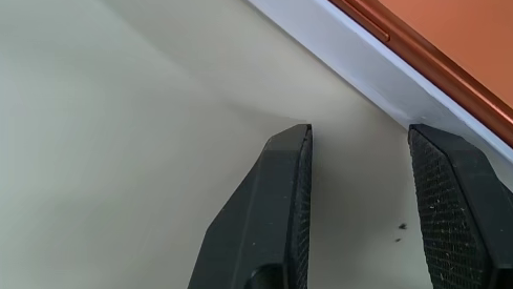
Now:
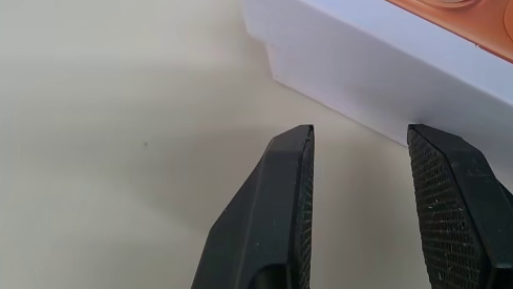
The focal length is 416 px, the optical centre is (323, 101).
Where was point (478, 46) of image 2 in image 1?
moved
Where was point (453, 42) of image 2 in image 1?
moved
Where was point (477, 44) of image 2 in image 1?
moved
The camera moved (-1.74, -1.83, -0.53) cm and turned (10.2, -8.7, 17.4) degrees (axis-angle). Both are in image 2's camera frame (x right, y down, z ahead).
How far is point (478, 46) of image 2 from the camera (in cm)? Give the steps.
Match in image 1: it moved, so can't triangulate
Estimated depth: about 8.7 cm
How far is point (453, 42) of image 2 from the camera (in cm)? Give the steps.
Match in image 1: it moved, so can't triangulate
Estimated depth: about 8.7 cm
